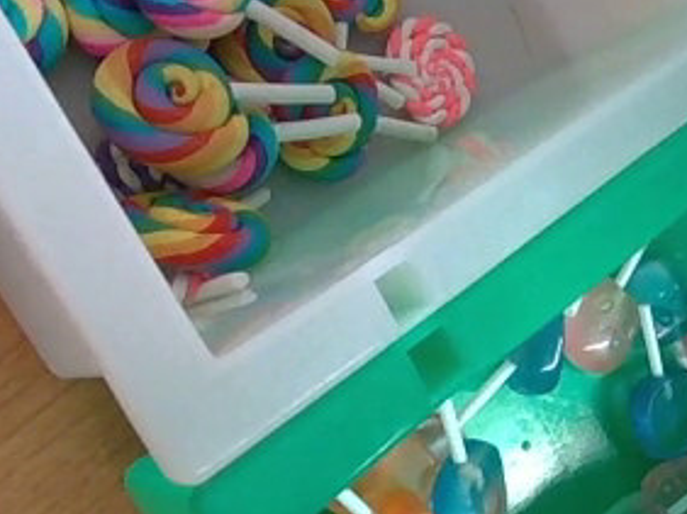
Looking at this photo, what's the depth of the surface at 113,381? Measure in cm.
roughly 10.1cm
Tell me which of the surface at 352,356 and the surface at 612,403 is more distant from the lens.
the surface at 612,403
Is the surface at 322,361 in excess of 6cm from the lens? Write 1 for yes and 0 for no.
1
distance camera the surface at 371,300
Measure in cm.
roughly 11.6cm
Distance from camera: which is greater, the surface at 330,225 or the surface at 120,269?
the surface at 330,225
